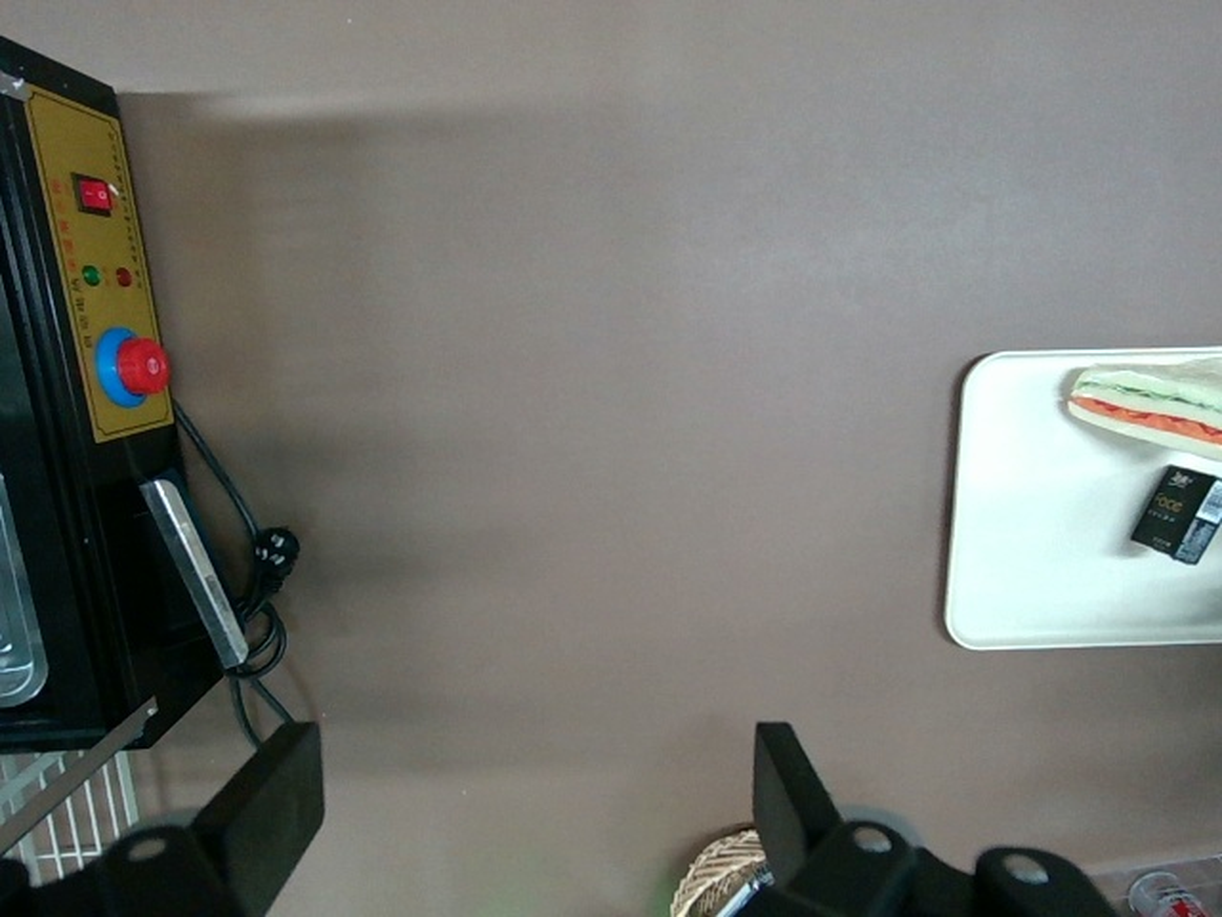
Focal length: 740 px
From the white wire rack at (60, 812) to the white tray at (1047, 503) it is 88.1 centimetres.
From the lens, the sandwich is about 52.7 centimetres away.
